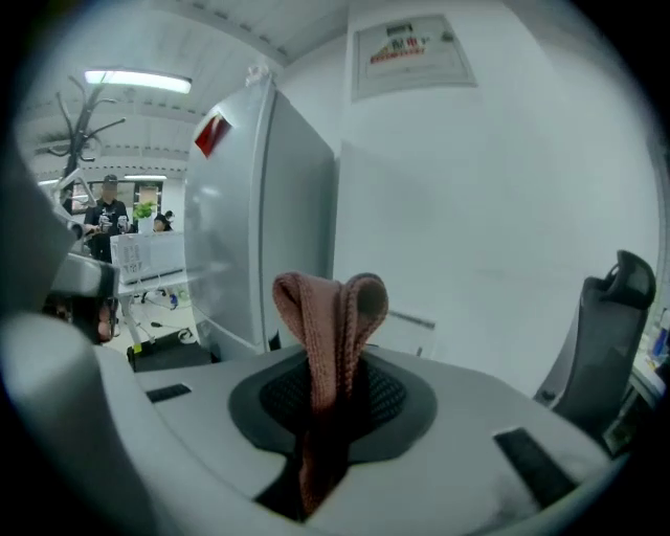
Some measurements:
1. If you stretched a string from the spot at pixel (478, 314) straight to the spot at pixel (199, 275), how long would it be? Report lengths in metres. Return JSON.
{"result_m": 0.996}
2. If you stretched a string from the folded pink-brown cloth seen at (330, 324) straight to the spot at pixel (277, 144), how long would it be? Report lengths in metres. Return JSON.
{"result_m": 0.539}
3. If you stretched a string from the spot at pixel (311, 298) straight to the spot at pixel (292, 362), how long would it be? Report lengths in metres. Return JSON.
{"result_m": 0.033}
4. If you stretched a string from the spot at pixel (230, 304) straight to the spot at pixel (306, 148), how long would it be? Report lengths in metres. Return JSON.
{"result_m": 0.637}
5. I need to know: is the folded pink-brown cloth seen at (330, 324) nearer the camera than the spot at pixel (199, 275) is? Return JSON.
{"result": true}
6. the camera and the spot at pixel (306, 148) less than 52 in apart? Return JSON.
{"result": true}
